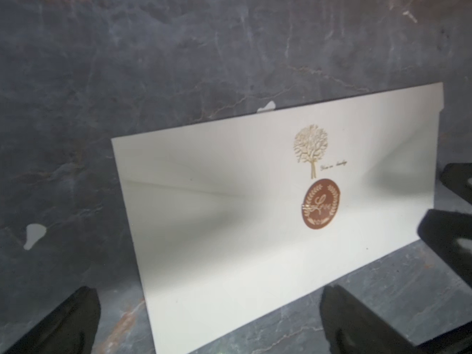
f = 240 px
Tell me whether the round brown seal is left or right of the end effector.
right
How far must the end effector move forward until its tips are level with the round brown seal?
60mm
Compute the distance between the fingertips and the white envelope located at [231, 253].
38mm
